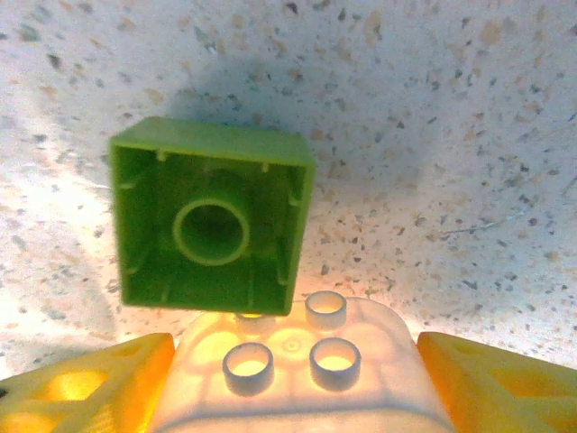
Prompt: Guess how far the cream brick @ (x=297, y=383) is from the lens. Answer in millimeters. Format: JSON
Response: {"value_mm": 66}

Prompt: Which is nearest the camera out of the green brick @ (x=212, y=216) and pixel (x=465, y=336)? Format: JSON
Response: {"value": "green brick @ (x=212, y=216)"}

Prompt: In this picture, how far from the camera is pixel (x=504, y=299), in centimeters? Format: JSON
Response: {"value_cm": 10.1}

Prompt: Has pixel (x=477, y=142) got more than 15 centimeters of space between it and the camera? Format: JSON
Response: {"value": false}

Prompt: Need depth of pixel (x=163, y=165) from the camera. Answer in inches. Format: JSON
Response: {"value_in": 2.6}

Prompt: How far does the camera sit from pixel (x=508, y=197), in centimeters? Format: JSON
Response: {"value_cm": 8.7}

